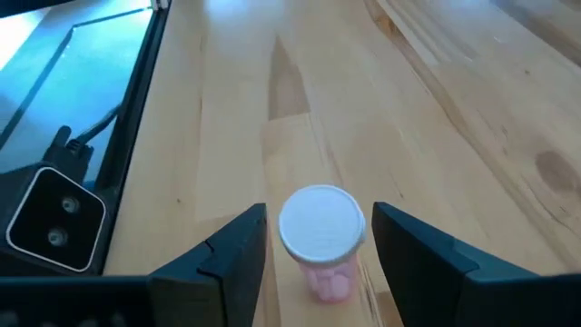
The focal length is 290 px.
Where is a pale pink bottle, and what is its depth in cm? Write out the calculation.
Pixel: (321, 219)
Opposite edges: (296, 260), (364, 219)
Span in pixels = √((364 − 296)² + (260 − 219)²) = 79 px
True span ≈ 2.4 cm
Depth = focal length × true span / span in pixels = 290 × 2.4 / 79 = 8.8 cm
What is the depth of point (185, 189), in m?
0.19
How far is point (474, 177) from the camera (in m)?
0.16
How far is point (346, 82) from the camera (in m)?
0.23
